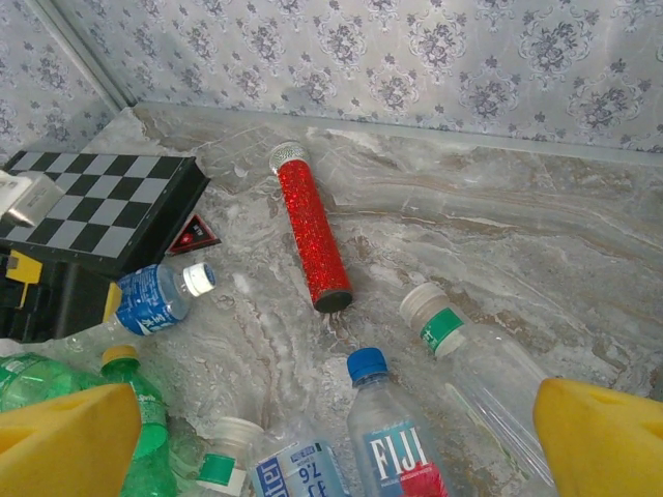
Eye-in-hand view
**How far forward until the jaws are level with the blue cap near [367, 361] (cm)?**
Approximately 17.7 cm

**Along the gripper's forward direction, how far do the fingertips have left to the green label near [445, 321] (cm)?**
Approximately 18.8 cm

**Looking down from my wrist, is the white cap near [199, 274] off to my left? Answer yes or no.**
Yes

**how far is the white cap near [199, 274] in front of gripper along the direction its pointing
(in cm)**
Approximately 28.3 cm

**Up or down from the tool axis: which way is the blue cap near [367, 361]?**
Down

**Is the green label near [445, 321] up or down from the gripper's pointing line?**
Down

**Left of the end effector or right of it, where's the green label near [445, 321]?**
Right

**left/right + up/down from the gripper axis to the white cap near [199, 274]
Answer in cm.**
13.2 cm left and 12.2 cm down

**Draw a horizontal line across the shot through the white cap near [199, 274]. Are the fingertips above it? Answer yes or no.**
No

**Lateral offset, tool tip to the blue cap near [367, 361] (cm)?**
2.6 cm right

